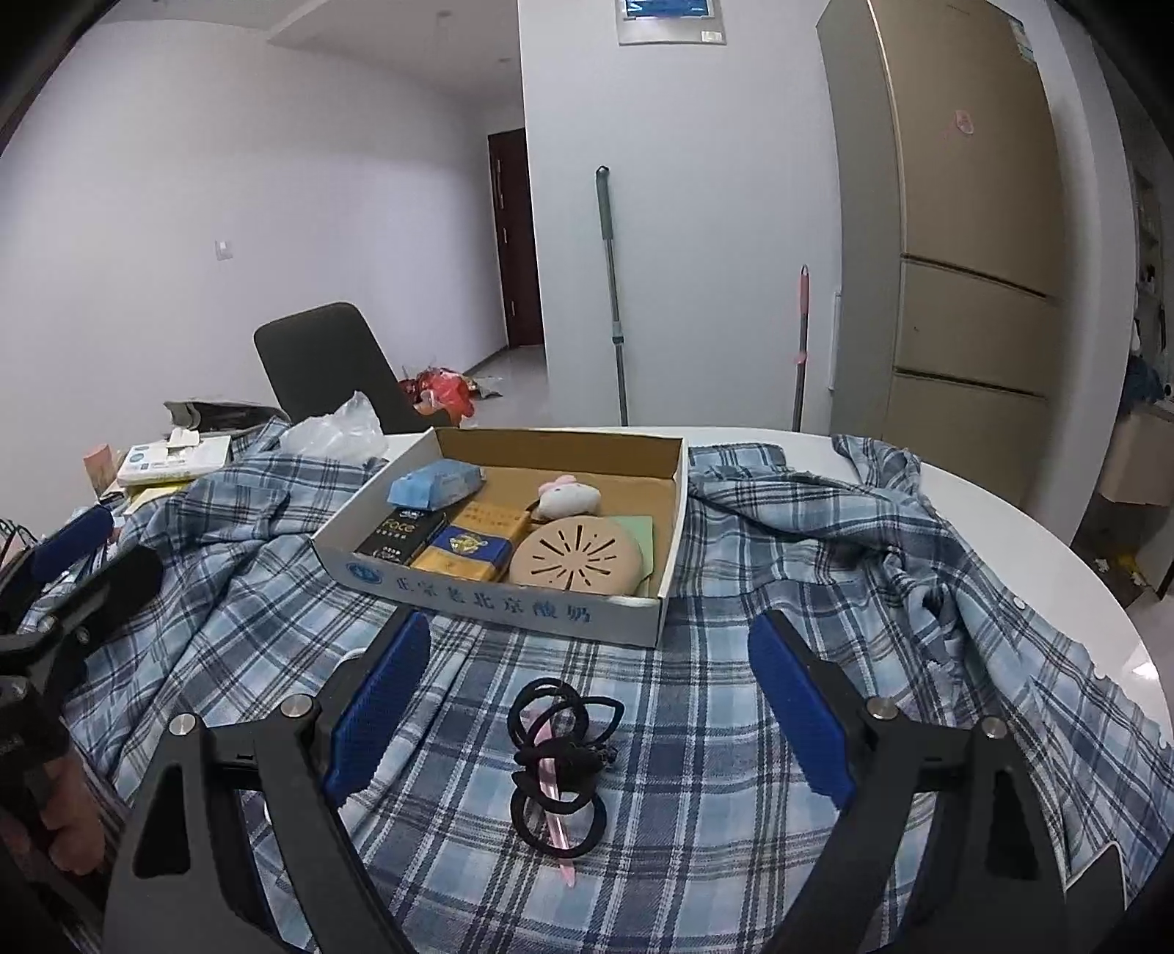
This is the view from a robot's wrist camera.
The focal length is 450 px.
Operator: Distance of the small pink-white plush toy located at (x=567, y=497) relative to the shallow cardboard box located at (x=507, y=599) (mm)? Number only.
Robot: 99
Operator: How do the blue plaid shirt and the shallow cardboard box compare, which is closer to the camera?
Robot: blue plaid shirt
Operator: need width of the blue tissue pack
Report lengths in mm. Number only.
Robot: 37
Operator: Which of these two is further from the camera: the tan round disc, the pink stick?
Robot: tan round disc
